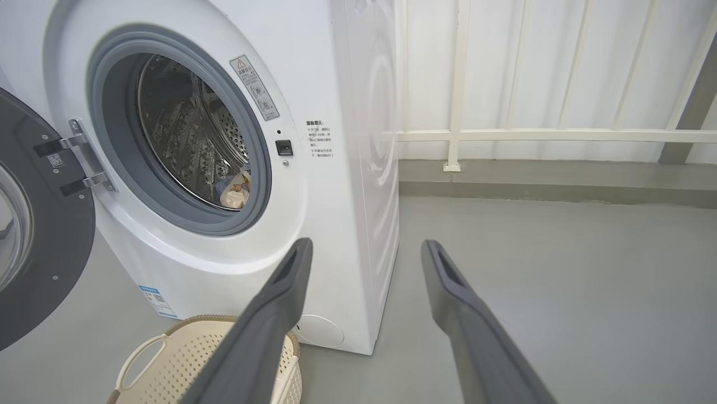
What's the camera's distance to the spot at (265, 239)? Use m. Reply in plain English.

The camera is 0.468 meters from the spot at (265, 239).

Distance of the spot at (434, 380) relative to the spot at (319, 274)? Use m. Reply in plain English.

0.301 meters or so.

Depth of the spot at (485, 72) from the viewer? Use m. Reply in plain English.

Looks like 1.003 meters.

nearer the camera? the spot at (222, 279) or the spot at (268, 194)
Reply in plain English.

The spot at (268, 194), it seems.

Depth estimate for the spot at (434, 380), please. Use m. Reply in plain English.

The spot at (434, 380) sits about 0.507 meters away.

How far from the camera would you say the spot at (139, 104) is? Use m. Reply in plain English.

I'd estimate 0.474 meters.

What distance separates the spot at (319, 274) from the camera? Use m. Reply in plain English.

Roughly 0.452 meters from the viewpoint.

